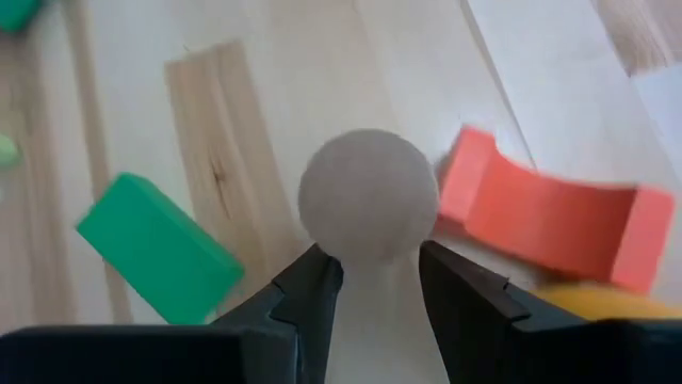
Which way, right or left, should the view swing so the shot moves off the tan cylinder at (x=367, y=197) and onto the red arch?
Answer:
Right
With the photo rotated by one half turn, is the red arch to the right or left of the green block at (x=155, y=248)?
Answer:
Left
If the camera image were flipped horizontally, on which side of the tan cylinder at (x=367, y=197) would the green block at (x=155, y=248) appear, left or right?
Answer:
Right
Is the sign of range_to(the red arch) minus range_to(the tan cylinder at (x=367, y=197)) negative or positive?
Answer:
Positive
